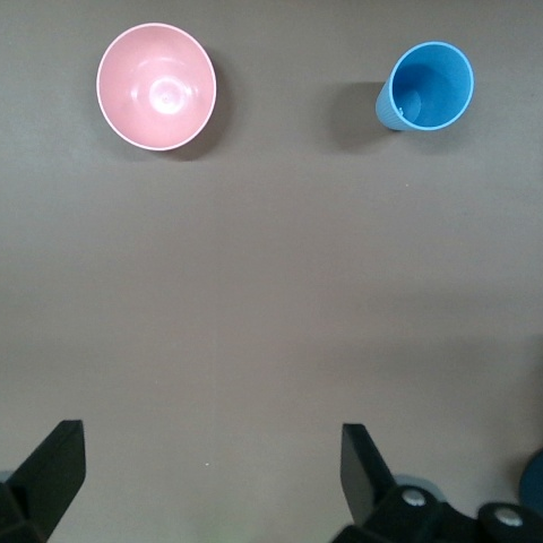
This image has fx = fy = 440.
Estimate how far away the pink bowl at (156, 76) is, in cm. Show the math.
Physical size ~ 13.7 cm
Opposite edges: (156, 23), (156, 149)
Apparent size = 149 - 23 = 126 px
Distance from the camera = focal length * physical size / apparent size = 440 * 13.7 / 126 = 47.8 cm
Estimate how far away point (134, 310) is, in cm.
59.5
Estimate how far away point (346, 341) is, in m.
0.590
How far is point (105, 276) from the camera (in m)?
0.588
